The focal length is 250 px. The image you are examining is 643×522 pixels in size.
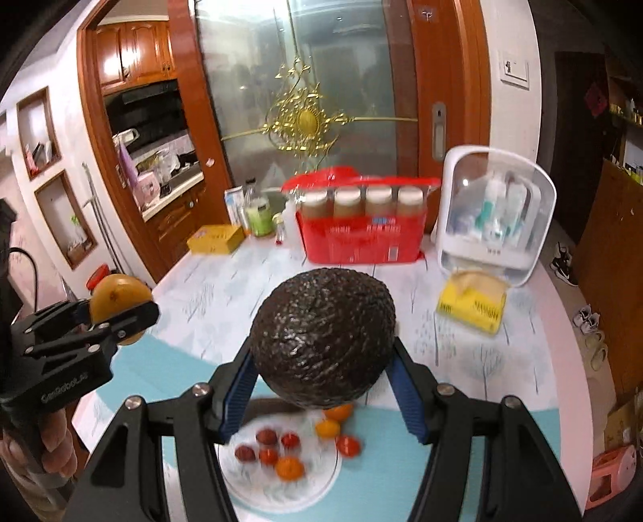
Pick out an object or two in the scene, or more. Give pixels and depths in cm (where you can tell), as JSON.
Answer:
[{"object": "white plate", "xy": [313, 488]}, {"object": "table", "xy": [224, 289], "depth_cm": 59.5}, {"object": "red basket", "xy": [362, 241], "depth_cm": 54.2}, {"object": "yellow box", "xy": [216, 238], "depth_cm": 71.3}, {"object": "yellow packet", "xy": [472, 307], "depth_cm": 38.9}, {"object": "green-labelled bottle", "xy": [259, 219], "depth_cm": 69.5}]

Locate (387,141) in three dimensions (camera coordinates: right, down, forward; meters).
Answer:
(0.176, -0.367, 0.579)

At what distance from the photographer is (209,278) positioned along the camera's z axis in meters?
0.638

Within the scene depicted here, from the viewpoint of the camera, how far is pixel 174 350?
461mm

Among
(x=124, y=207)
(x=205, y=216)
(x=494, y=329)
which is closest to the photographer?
(x=494, y=329)

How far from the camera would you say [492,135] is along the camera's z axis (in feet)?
1.409

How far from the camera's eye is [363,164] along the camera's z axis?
0.640 m

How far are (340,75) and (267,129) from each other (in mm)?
269

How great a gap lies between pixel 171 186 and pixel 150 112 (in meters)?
0.854

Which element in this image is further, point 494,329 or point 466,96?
point 466,96

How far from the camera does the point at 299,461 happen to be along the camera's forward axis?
10.58 inches

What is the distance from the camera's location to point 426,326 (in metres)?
0.440

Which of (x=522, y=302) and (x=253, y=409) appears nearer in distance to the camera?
(x=253, y=409)

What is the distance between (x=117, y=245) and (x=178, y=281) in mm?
1122

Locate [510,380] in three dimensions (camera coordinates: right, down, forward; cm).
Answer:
(33.4, 18.6, 31.3)

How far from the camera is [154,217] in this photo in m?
1.255

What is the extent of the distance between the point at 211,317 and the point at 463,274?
0.540m

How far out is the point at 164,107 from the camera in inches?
57.23
